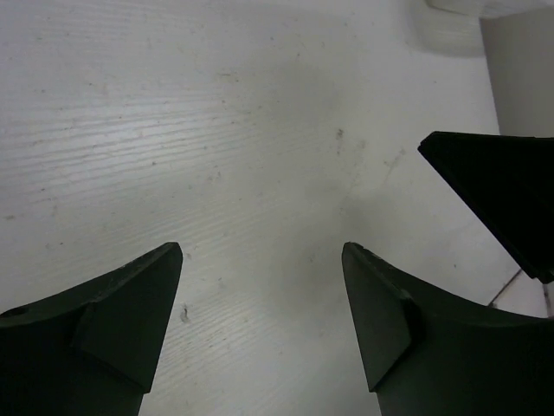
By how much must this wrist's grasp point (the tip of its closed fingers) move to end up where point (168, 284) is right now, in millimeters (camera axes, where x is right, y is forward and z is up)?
(-37, -13, -12)

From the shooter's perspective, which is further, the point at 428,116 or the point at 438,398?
the point at 428,116

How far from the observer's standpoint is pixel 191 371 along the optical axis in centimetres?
20.8

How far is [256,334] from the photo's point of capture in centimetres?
23.8

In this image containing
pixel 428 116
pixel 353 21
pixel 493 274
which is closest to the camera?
pixel 353 21

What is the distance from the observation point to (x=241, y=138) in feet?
0.787

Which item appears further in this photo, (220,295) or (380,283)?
(220,295)

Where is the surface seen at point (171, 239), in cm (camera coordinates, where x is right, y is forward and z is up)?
(-6.0, 20.6, -1.6)

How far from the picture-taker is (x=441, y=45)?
0.430 metres

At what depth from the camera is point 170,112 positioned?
210 mm

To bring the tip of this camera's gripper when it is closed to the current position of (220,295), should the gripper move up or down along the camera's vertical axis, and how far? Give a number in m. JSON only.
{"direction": "down", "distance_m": 0.038}

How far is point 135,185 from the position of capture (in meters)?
0.195

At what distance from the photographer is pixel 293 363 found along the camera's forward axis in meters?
0.256

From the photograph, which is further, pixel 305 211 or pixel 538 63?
pixel 538 63

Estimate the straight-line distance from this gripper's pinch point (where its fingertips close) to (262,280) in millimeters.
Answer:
100

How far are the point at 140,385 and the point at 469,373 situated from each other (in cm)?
9.5

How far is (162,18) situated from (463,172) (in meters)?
0.198

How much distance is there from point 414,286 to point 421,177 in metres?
0.323

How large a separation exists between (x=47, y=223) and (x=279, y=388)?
0.189 metres

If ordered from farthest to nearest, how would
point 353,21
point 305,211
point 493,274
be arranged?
point 493,274 > point 353,21 > point 305,211

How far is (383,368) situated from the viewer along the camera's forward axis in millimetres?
98

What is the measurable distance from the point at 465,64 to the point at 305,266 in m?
0.403

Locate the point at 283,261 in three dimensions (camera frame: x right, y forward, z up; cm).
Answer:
(1.0, 25.6, -3.7)

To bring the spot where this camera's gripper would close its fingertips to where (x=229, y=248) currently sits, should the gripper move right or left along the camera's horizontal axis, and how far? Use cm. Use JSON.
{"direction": "left", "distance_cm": 2.3}

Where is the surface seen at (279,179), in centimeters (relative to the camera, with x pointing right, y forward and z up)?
(0.7, 25.8, 2.5)

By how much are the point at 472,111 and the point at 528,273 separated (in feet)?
1.308

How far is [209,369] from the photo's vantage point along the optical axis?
0.708 ft
